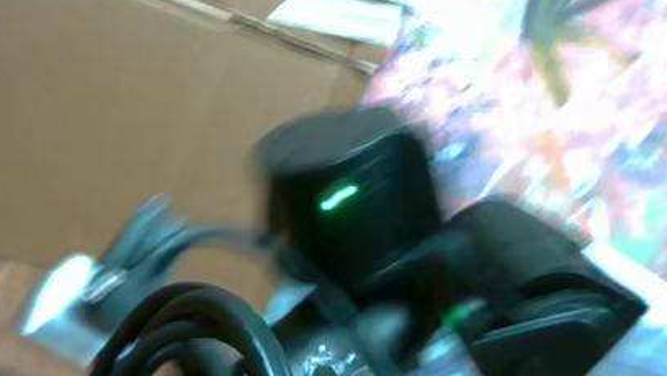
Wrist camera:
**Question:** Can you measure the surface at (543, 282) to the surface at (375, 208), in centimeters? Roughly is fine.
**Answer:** 8 cm

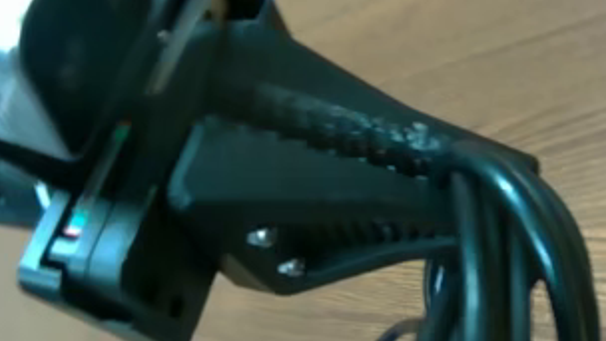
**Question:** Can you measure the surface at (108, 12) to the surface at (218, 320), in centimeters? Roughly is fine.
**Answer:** 67 cm

